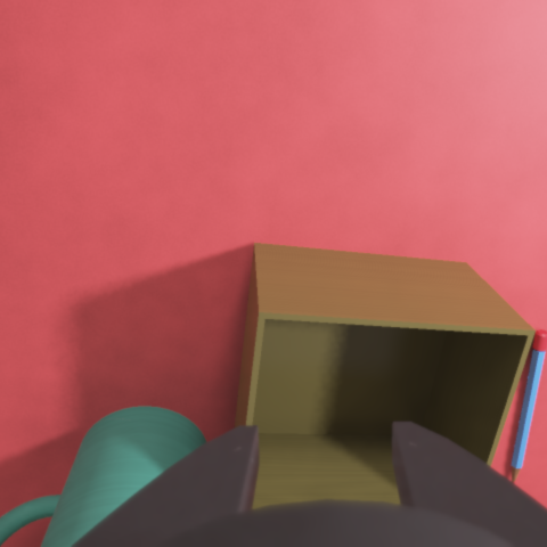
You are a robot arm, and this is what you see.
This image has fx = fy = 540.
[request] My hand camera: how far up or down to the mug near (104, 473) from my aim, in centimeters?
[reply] down 8.7 centimetres
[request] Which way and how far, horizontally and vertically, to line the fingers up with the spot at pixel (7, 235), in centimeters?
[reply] left 13.8 centimetres, up 1.4 centimetres
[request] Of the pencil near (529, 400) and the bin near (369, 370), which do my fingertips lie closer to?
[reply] the bin
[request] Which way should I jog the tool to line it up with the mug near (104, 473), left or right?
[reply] left
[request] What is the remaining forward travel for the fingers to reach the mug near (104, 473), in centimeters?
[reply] around 11.0 centimetres
